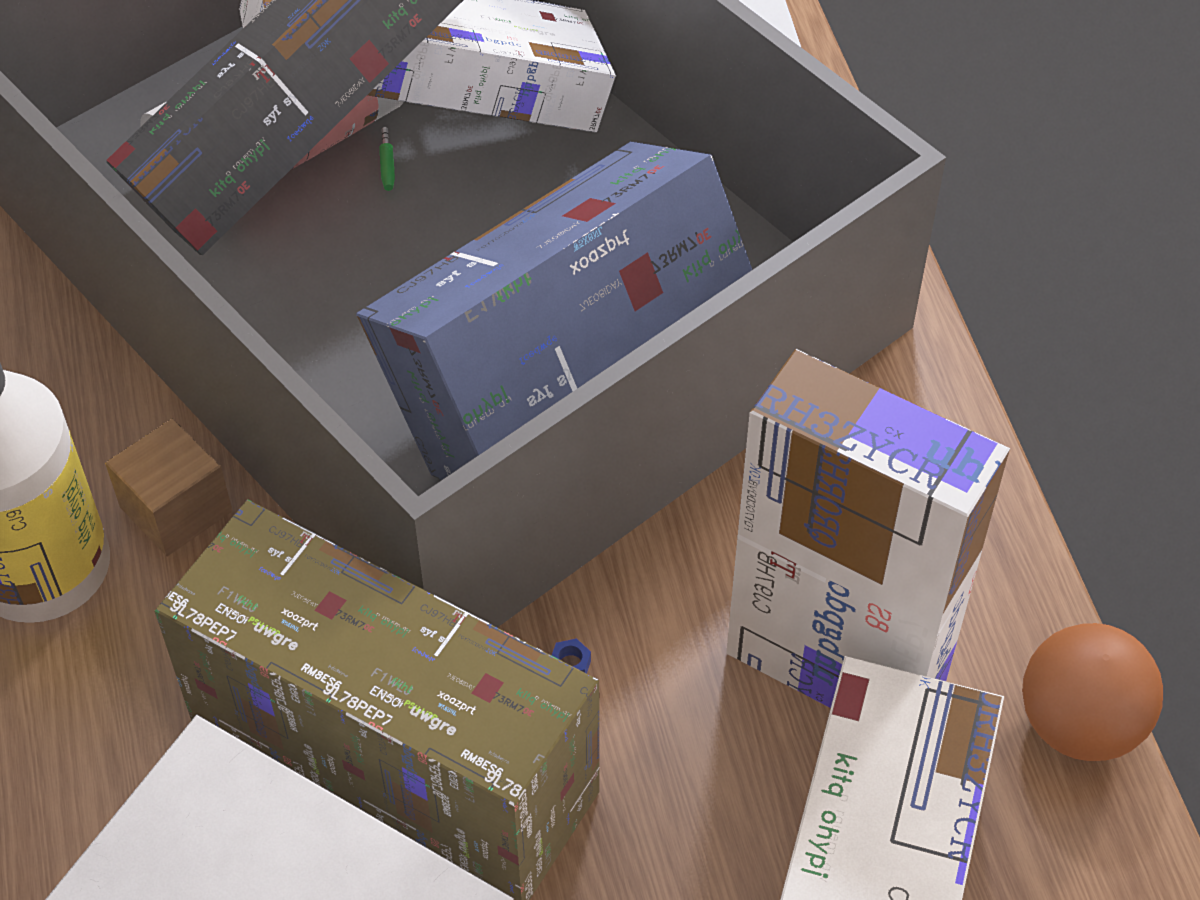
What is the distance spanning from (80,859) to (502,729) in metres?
0.162

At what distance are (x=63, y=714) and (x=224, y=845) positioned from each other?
0.546ft

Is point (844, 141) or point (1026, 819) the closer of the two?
point (1026, 819)

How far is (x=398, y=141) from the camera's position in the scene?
108.6 cm

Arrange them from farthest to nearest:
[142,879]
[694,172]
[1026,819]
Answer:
[694,172] > [1026,819] > [142,879]

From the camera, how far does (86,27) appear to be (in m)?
1.062

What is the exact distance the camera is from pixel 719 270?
947mm

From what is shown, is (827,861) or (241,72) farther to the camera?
(241,72)

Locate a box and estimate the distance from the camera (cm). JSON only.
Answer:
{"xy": [855, 530], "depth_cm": 78.1}

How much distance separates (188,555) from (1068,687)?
395mm

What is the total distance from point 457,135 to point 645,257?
0.209m

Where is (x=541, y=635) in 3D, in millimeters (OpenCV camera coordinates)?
(-26, 82, 912)

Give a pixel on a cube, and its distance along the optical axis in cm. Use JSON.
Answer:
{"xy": [169, 486], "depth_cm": 91.4}

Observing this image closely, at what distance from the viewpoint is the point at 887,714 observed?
80.5cm

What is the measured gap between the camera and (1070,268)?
2.144m

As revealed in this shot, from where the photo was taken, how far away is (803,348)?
0.945 metres

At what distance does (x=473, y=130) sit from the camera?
42.96 inches

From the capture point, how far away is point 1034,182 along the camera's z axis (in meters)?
2.216

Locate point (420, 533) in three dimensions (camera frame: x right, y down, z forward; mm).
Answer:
(-71, 33, 814)
